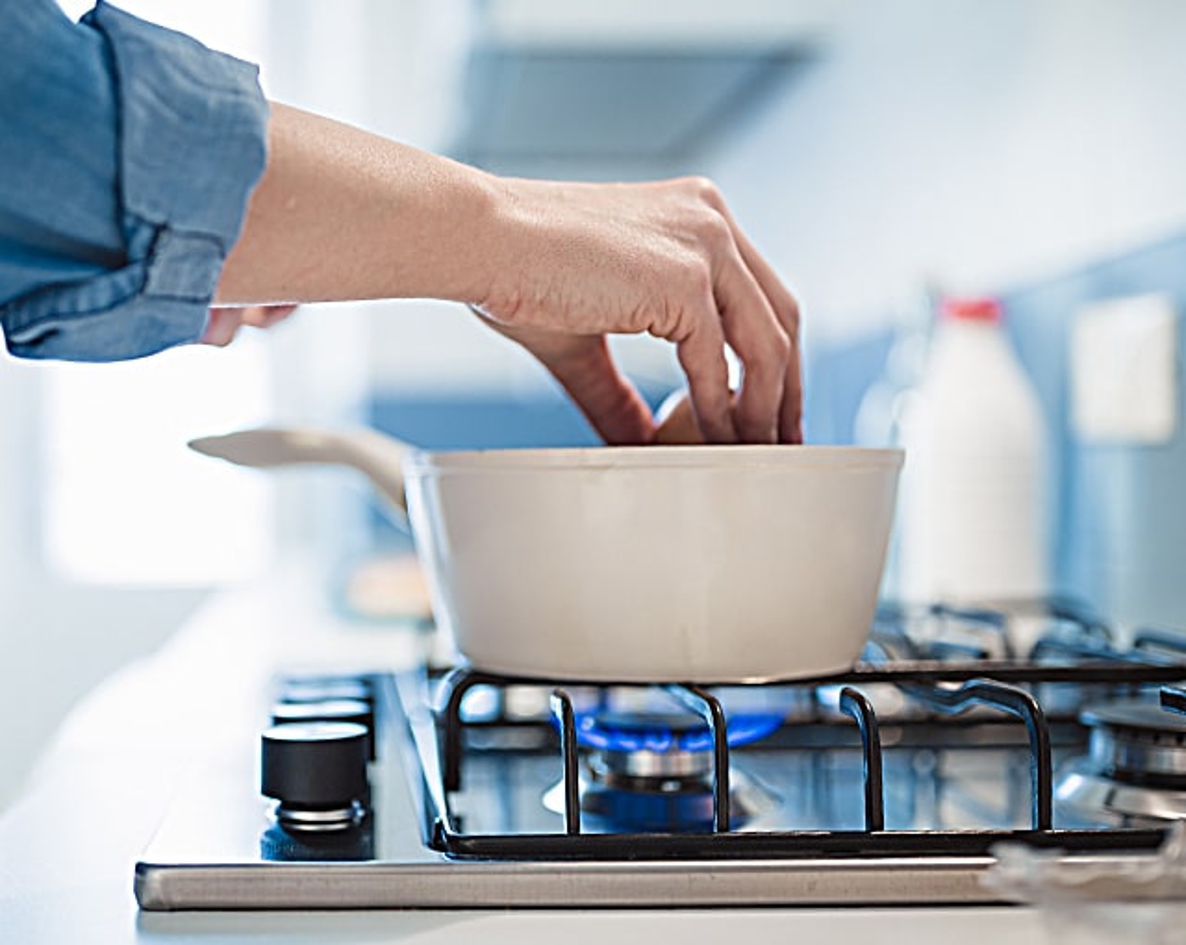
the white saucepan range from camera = 81.0 centimetres
